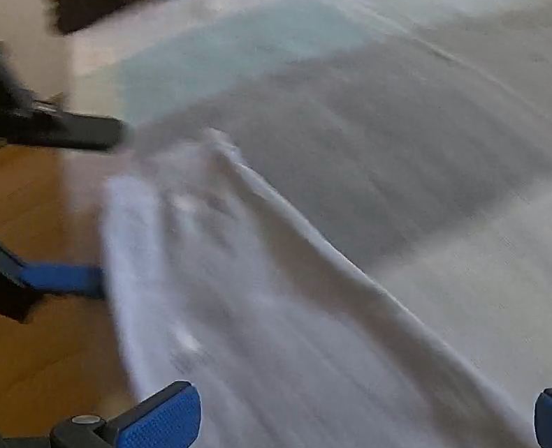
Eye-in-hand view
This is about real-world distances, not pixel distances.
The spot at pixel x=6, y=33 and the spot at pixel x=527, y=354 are 156.1cm apart.
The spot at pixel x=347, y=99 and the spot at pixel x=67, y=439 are 33.6cm apart.
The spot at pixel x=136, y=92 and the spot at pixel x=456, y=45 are 29.2cm apart.
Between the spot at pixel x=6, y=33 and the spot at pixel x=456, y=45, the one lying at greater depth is the spot at pixel x=6, y=33.
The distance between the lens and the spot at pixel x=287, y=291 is 25.6cm.
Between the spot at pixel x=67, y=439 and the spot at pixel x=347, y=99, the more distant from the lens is the spot at pixel x=347, y=99.
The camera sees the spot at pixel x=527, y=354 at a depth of 20.3cm.
